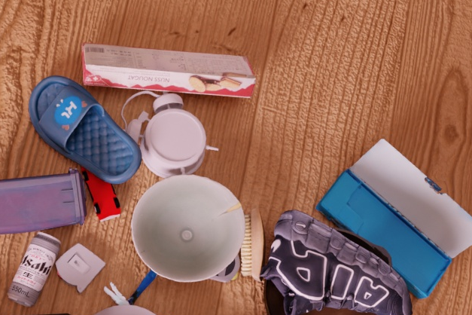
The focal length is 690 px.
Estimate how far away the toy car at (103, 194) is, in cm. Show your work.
Edges: (83, 167), (101, 221)
True span parallel to the image plane ≈ 8.9 cm
Span in the image = sqrt((101 - 83)^2 + (221 - 167)^2) = 57 px
Depth = focal length * true span / span in the image = 690 * 8.9 / 57 = 107.7 cm
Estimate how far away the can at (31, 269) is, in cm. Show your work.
Edges: (51, 235), (18, 304)
True span parallel to the image plane ≈ 11.3 cm
Span in the image = sqrt((51 - 18)^2 + (304 - 235)^2) = 76 px
Depth = focal length * true span / span in the image = 690 * 11.3 / 76 = 102.6 cm
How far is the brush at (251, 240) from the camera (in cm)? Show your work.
Edges: (255, 208), (250, 277)
True span parallel to the image plane ≈ 11.1 cm
Span in the image = sqrt((255 - 250)^2 + (277 - 208)^2) = 69 px
Depth = focal length * true span / span in the image = 690 * 11.1 / 69 = 111.0 cm
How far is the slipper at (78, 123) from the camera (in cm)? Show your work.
Edges: (36, 85), (129, 178)
True span parallel to the image plane ≈ 20.2 cm
Span in the image = sqrt((129 - 36)^2 + (178 - 85)^2) = 132 px
Depth = focal length * true span / span in the image = 690 * 20.2 / 132 = 105.6 cm
